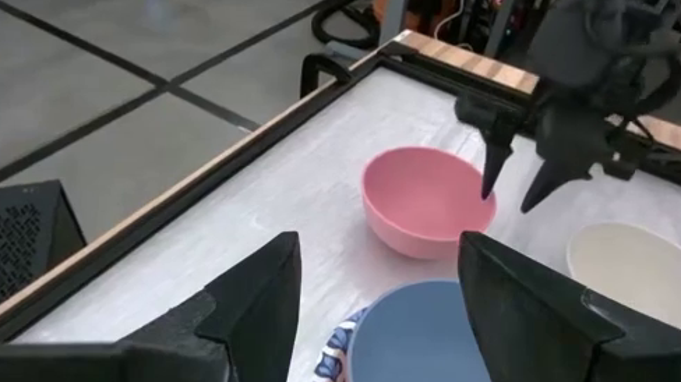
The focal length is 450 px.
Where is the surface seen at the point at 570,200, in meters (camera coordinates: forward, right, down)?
(0.643, 0.326, 0.013)

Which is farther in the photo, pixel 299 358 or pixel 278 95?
pixel 278 95

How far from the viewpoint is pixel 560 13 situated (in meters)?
0.336

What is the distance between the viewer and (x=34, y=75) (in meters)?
2.453

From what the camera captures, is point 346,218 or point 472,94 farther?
point 472,94

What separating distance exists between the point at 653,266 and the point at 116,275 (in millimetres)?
578

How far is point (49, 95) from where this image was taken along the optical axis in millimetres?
2328

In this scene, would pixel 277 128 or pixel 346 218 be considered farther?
pixel 277 128

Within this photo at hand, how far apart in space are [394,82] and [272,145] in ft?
1.008

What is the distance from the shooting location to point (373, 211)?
1.582 ft

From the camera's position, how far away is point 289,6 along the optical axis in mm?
3564

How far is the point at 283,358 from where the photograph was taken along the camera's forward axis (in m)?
0.091

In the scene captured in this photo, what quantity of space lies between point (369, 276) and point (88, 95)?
238.0cm

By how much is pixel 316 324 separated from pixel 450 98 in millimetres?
535

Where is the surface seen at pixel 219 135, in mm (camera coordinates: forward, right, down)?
(2214, -595, -273)

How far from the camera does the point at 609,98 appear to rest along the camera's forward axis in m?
0.378

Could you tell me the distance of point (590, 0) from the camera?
321mm

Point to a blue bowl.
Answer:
(424, 353)
